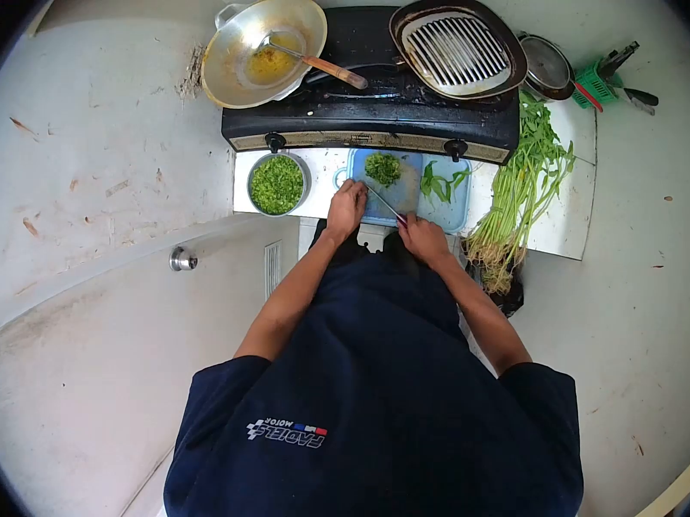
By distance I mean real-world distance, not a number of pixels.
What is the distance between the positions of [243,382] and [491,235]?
0.627 meters

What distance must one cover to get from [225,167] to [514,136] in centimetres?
74.8

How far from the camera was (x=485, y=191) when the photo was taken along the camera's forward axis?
60.8 cm

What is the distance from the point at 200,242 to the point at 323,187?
420 millimetres

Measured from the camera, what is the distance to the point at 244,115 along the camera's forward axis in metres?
0.539

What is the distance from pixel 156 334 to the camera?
63.0 cm

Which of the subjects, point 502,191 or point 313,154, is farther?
point 313,154

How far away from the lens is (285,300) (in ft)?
1.397

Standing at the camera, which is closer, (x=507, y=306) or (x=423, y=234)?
(x=423, y=234)

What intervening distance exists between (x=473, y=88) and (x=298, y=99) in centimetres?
37.7

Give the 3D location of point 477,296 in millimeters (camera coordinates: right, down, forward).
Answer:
(237, 67, 429)

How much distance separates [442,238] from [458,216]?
13.6 centimetres

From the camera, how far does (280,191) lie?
0.645m

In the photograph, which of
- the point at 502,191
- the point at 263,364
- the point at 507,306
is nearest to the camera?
the point at 263,364

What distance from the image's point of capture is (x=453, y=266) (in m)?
0.496

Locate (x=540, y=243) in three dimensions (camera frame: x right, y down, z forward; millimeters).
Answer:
(548, -49, 600)

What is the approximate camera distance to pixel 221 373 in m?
0.288

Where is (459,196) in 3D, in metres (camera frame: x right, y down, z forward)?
(0.288, -0.161, 0.616)

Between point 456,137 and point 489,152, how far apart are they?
0.091 metres

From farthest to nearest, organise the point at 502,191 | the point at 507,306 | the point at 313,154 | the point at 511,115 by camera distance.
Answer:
the point at 507,306, the point at 313,154, the point at 502,191, the point at 511,115

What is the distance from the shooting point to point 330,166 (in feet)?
2.199

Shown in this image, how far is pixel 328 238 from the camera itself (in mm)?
550
